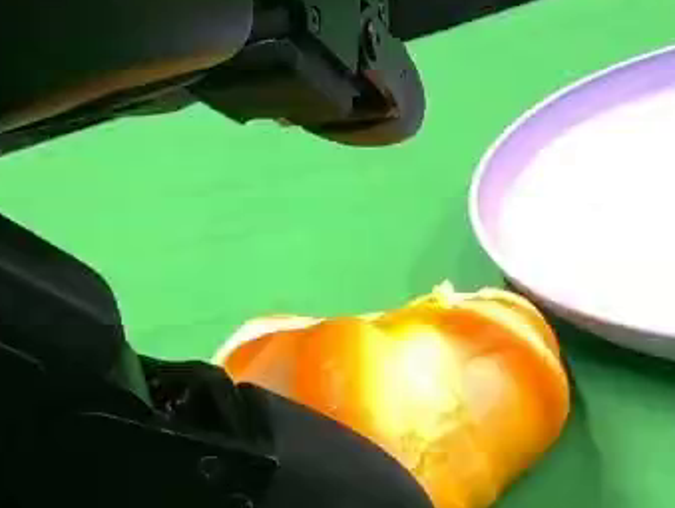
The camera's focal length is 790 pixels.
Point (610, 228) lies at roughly 28 cm from the camera.
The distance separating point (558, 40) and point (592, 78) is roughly 15 cm.
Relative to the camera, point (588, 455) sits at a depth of 20 cm.
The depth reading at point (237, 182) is 44 cm.
